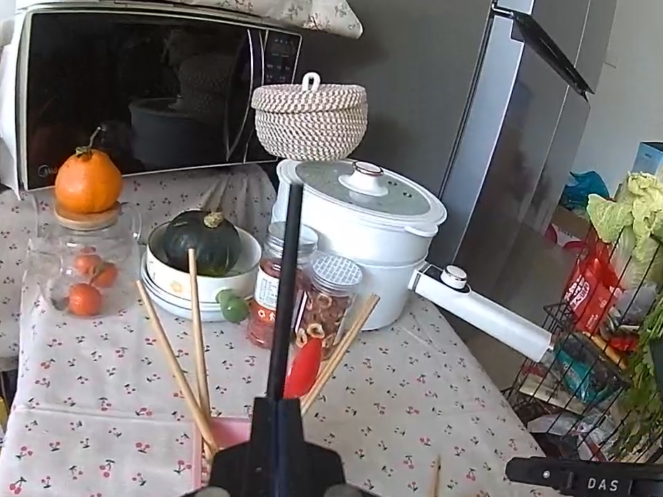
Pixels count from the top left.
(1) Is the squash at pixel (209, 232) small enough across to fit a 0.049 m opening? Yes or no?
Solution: No
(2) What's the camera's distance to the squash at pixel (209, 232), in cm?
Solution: Maybe 53.3 cm.
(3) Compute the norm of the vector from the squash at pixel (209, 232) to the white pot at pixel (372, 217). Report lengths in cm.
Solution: ~19.8 cm
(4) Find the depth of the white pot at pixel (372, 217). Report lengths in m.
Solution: 0.479 m.
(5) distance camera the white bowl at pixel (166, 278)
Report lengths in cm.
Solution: Close to 51.0 cm.
